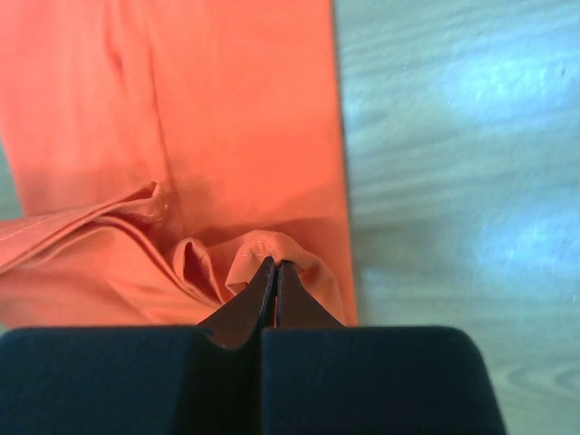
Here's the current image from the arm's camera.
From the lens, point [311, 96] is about 169 mm away.
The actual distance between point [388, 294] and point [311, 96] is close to 106 mm.
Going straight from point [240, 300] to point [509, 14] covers 151 mm.
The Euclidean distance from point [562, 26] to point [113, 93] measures 213 mm.
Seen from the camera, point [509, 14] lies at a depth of 140 mm.
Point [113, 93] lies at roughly 197 mm from the camera.
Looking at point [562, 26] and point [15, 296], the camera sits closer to point [562, 26].
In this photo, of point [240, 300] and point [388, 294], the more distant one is point [388, 294].
